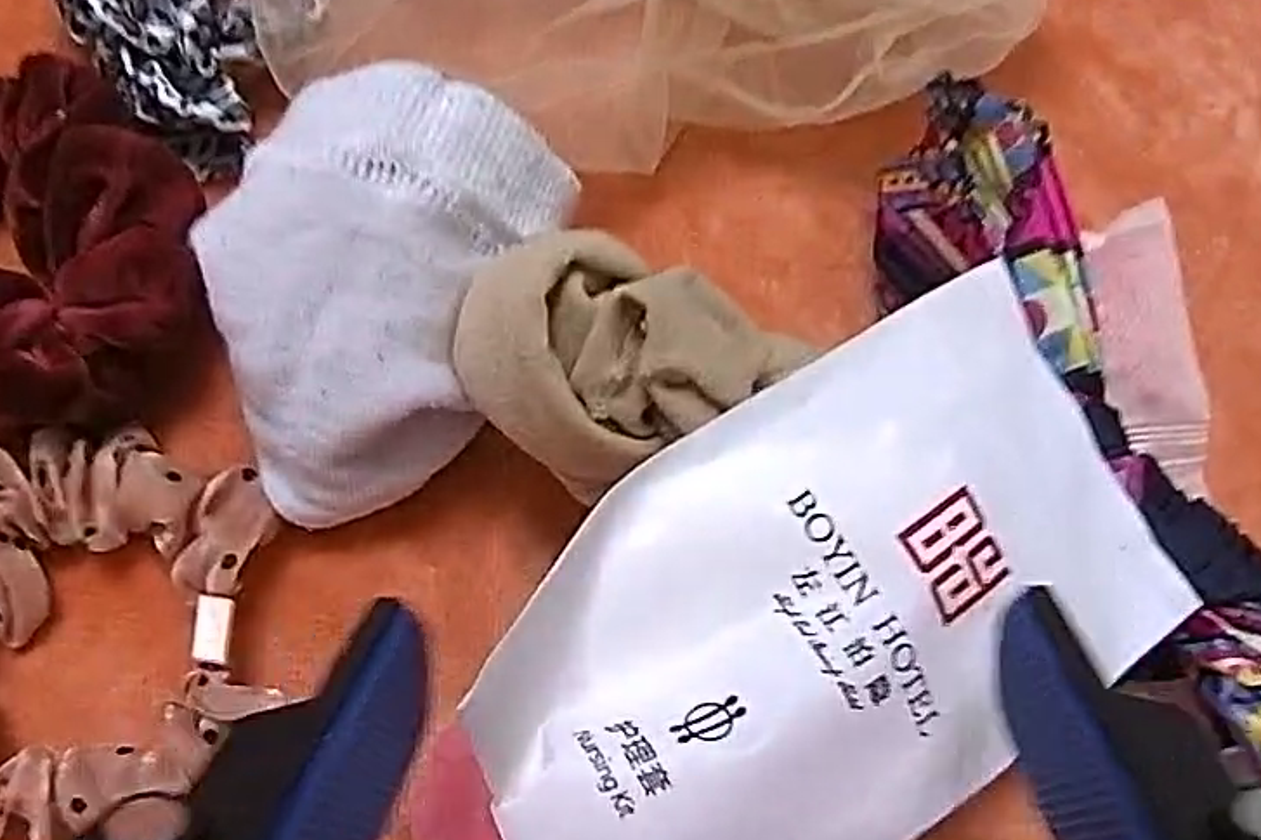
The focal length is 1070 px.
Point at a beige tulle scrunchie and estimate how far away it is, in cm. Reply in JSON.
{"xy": [111, 493], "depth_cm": 15.3}
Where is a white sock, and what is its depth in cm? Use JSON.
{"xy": [391, 179], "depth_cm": 15.5}
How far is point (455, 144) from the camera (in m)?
0.16
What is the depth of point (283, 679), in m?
0.16
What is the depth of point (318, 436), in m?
0.15
